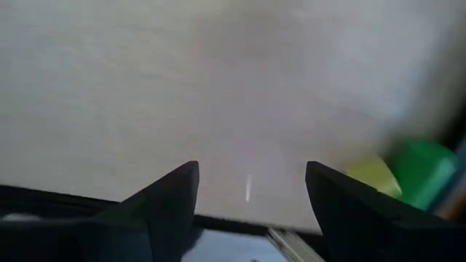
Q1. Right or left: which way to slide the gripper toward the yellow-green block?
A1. Right.

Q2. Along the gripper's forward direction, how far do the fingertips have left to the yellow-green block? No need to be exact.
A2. 7 cm.

